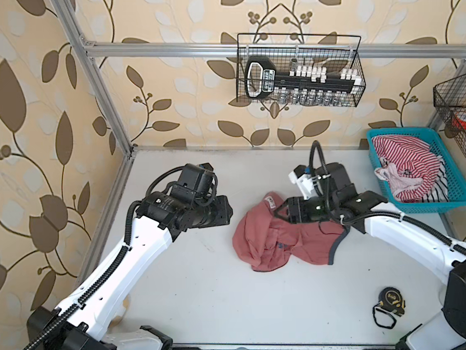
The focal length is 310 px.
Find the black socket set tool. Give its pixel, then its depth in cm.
(300, 85), 85.5 cm
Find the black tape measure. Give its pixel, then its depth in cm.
(381, 308), 83.5 cm
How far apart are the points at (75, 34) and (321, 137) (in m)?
0.895
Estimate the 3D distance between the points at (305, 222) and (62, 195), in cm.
68.4
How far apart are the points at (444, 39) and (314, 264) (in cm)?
78.5
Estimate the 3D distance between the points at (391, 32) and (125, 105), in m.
0.915
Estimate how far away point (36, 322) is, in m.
0.399
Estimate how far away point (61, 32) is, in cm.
87.5
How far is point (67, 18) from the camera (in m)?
0.851
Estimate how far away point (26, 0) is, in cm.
71.5
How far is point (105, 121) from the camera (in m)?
1.118
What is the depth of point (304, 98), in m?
0.898
